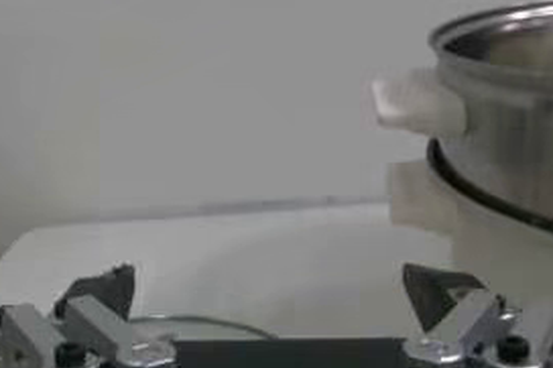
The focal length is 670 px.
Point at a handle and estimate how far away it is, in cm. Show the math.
Pixel: (417, 104)
Edges: (375, 103), (462, 103)
Span in the image = 462 - 375 = 87 px
Actual span ≈ 4.5 cm
Depth = focal length * actual span / span in the image = 670 * 4.5 / 87 = 34.7 cm
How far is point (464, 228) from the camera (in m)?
0.35
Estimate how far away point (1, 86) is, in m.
0.72
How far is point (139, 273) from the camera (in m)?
0.62
